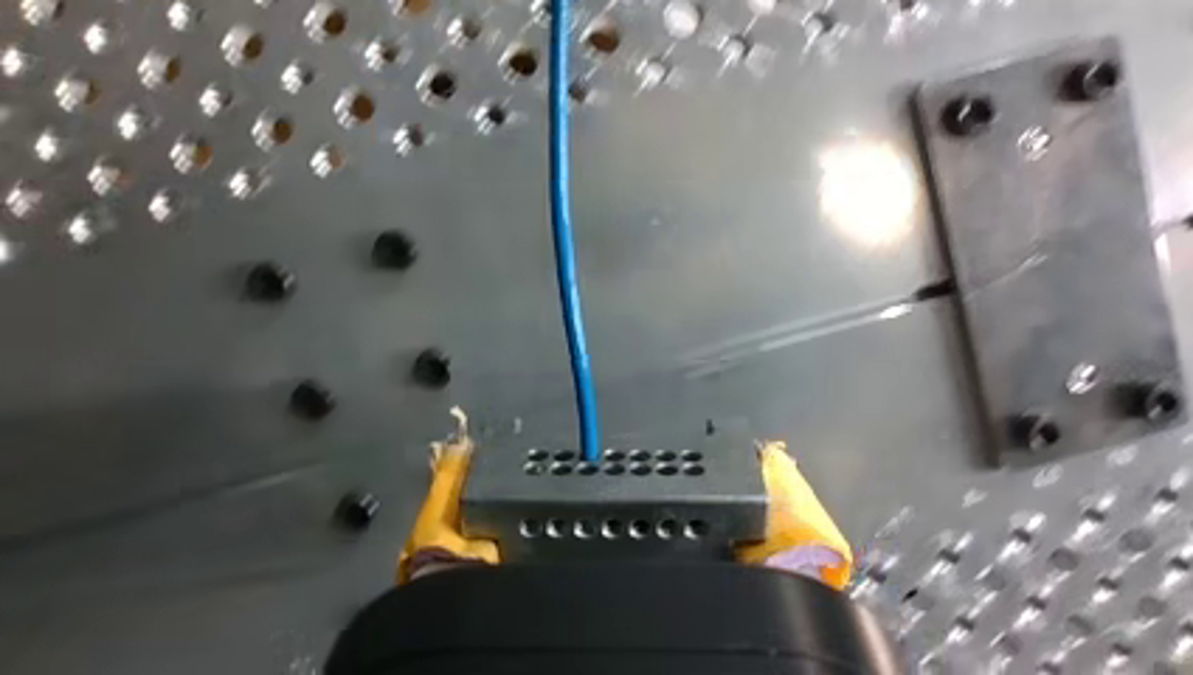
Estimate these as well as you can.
For a two-finger grasp, how wide is the dark bolted plate (millimeters)? Answer in JSON. Answer: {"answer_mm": 49}
Find the real distance, not the image one, between the grey connector @ column 611, row 499 and the dark bolted plate @ column 1048, row 254. Use millimeters. Answer in JSON. Answer: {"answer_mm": 152}
From the image, estimate how long the dark bolted plate really is. Use millimeters. Answer in JSON. Answer: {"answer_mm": 98}
